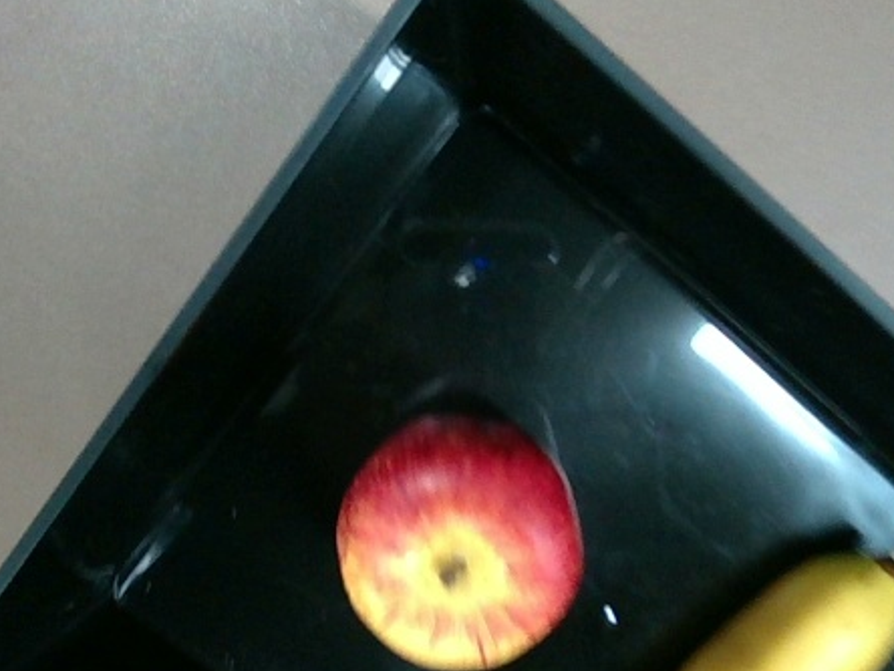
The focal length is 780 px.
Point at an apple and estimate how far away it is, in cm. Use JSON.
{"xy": [460, 541], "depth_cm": 21.1}
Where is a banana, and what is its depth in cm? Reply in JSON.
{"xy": [818, 635], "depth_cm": 24.7}
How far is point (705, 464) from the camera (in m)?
0.273
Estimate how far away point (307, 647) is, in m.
0.295
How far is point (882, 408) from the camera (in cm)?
22.0
